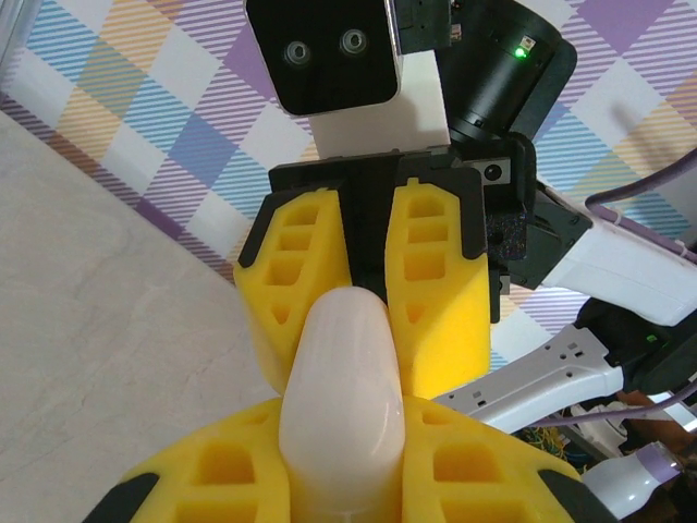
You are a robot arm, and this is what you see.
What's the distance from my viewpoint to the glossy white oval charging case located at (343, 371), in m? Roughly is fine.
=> 0.07 metres
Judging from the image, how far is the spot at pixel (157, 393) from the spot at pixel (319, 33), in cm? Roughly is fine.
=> 43 centimetres
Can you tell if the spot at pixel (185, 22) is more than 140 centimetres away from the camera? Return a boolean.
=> false
